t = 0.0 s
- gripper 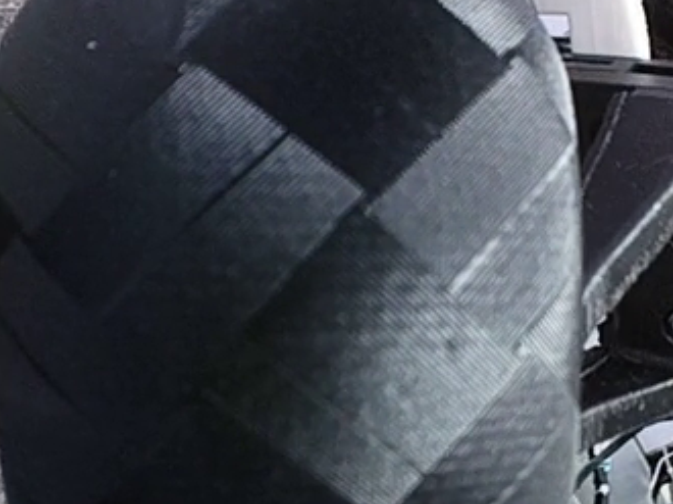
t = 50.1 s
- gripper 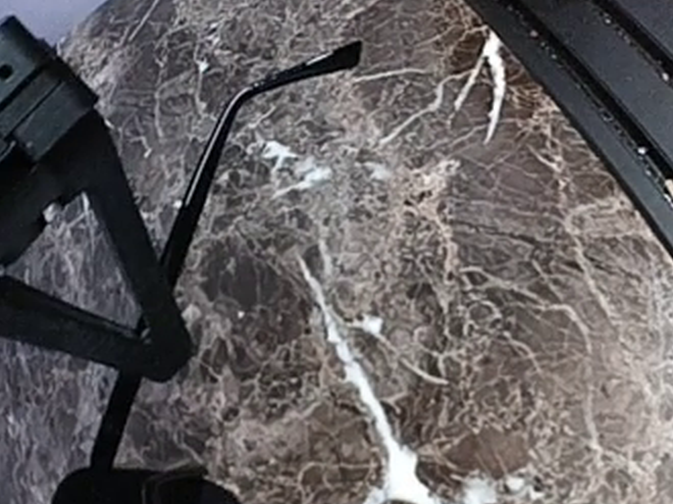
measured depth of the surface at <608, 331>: 21.0 centimeters
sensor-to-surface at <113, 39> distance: 44.5 centimeters
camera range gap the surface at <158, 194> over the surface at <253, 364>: 7.6 centimeters
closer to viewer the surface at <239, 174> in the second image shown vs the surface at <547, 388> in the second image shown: The surface at <547, 388> in the second image shown
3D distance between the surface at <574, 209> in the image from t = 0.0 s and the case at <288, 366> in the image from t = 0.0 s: 3.0 centimeters
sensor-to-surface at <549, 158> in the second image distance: 24.9 centimeters
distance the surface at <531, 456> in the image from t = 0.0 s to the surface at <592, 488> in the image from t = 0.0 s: 54.8 centimeters
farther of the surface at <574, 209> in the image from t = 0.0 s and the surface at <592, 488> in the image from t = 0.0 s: The surface at <592, 488> in the image from t = 0.0 s
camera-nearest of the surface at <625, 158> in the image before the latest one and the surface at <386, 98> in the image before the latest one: The surface at <386, 98> in the image before the latest one
